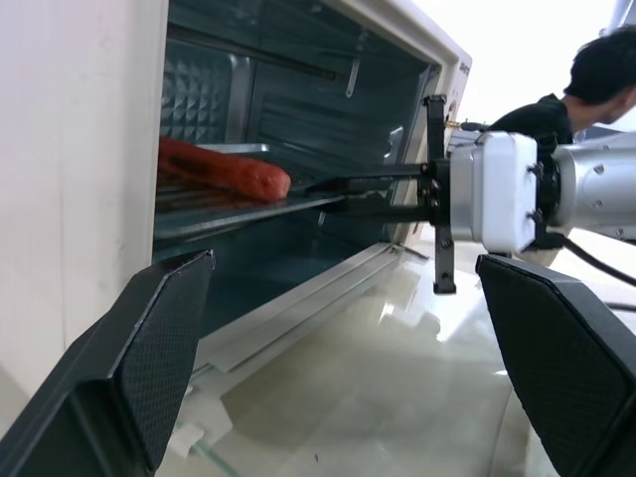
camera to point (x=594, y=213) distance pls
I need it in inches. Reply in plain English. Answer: Roughly 7.9 in.
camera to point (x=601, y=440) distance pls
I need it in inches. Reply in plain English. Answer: Roughly 2.4 in.
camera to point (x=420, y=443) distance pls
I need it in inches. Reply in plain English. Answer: Roughly 8.0 in.
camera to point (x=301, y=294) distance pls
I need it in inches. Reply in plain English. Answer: Roughly 10.1 in.
